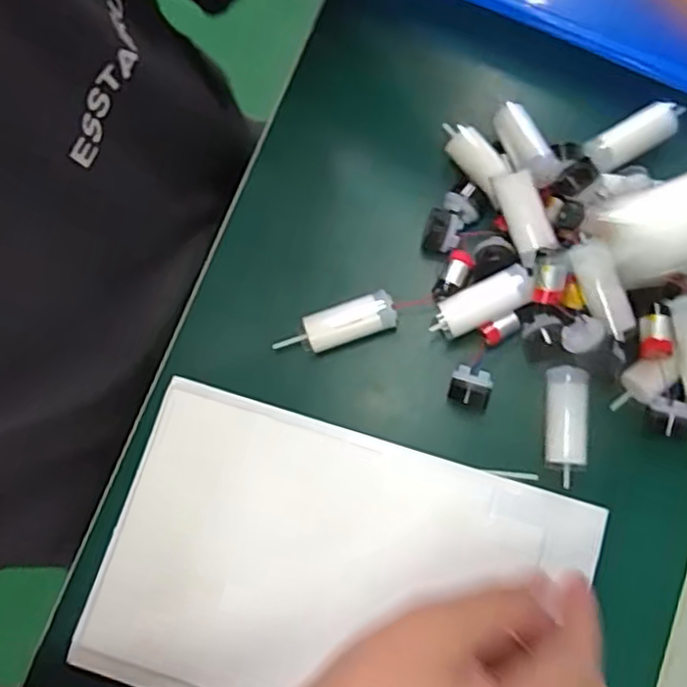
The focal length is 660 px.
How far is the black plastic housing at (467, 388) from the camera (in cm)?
34.7
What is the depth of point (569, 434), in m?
0.330
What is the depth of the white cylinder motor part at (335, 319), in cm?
35.8
